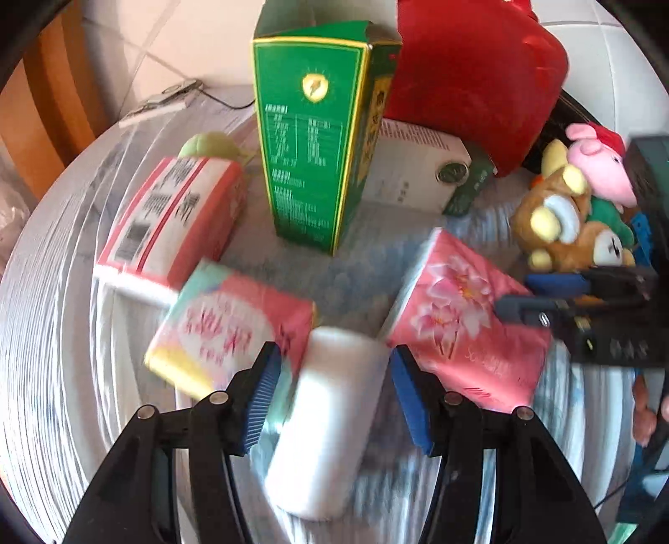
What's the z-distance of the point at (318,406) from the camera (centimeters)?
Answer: Approx. 11.1 cm
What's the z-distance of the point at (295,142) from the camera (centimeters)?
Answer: Approx. 11.8 cm
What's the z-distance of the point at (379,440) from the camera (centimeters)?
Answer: Approx. 14.5 cm
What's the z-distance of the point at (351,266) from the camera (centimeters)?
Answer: Approx. 19.7 cm
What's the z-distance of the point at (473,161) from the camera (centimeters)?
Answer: Approx. 18.3 cm
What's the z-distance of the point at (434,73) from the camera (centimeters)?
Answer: Approx. 13.7 cm
